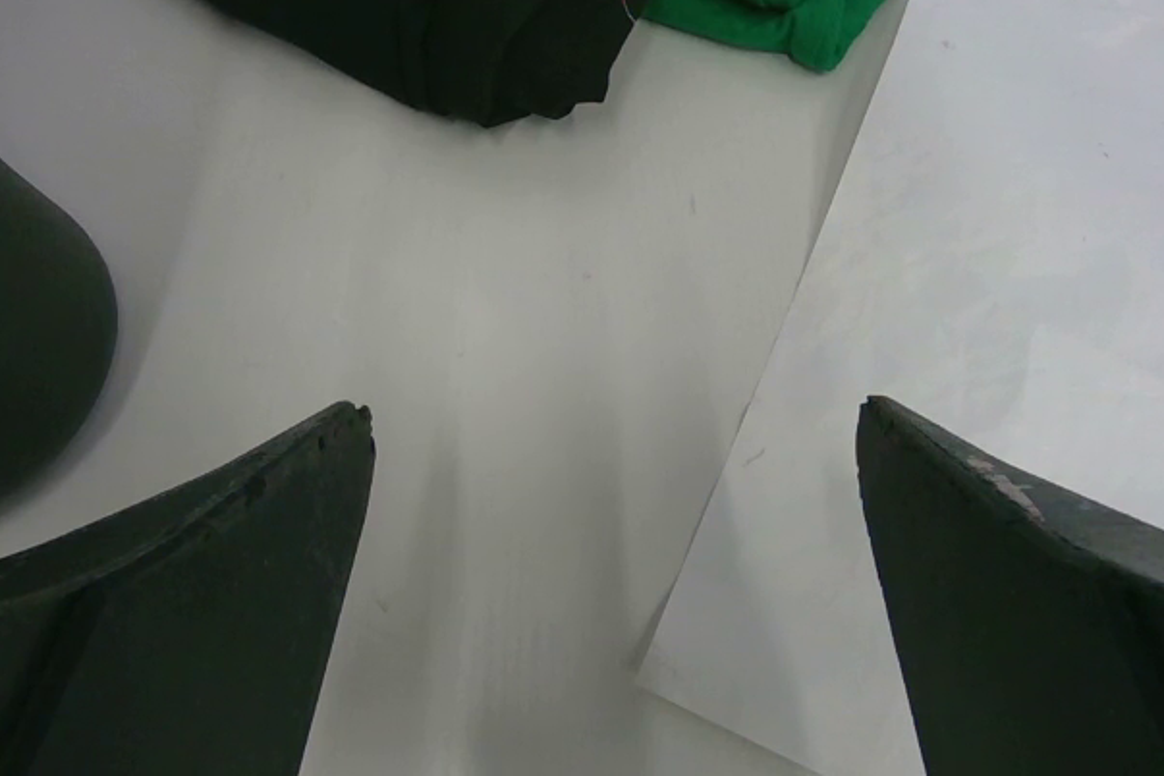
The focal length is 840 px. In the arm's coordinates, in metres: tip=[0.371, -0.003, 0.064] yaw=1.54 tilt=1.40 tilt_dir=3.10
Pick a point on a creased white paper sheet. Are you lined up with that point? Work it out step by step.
Creased white paper sheet: pixel (1118, 265)
Going straight down, the gripper lands at: (611, 504)
Error right in the image ≈ 0.139 m
Error up in the image ≈ 0.065 m
Image right, in the arm's axes = (cos(yaw), sin(yaw)) = (cos(1.54), sin(1.54)) = (0.031, 1.000)
Image up, in the arm's axes = (-sin(yaw), cos(yaw)) = (-1.000, 0.031)
Move = error right · image right + error up · image up = 0.139 · (0.031, 1.000) + 0.065 · (-1.000, 0.031) = (-0.061, 0.141) m
Goal = tip + move = (0.371, -0.003) + (-0.061, 0.141) = (0.310, 0.138) m
Length of the move = √((-0.061)² + 0.141²) = 0.154 m
Lined up (within 0.02 m)? 0.154 ≥ 0.02, so no
